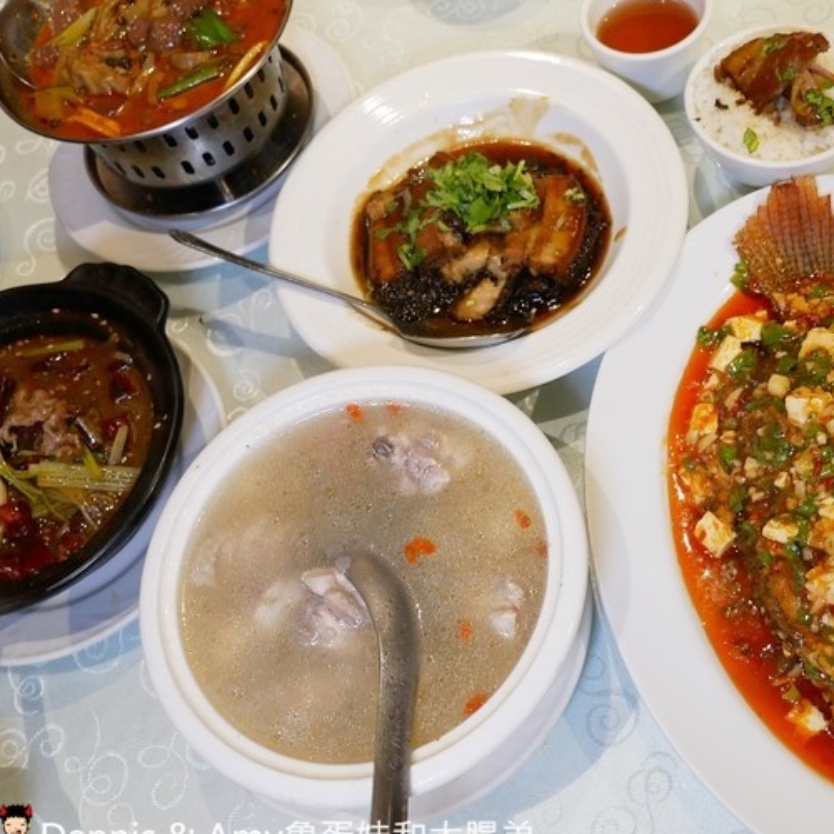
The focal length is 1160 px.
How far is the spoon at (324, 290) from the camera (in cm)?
68.1
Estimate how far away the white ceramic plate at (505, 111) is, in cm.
70.0
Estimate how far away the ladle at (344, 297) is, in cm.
68.1
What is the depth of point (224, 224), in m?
0.77
